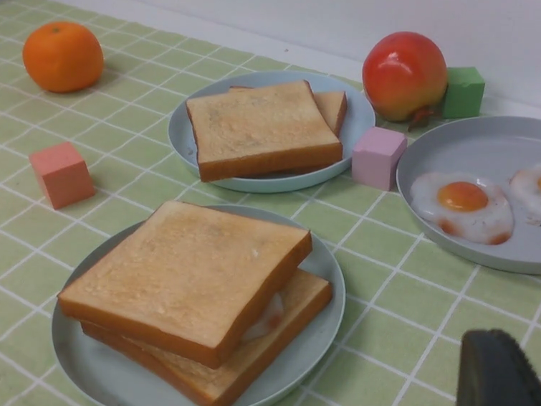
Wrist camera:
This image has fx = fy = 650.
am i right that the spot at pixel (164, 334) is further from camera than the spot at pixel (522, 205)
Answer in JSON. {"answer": false}
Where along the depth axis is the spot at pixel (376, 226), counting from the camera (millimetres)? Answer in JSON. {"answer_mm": 503}
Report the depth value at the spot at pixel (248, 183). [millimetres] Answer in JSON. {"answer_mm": 530}
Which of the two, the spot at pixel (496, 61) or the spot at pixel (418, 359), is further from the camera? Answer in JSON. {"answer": "spot at pixel (496, 61)"}
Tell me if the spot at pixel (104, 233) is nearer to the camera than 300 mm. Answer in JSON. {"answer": false}
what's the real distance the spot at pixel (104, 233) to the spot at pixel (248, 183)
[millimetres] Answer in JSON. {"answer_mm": 120}
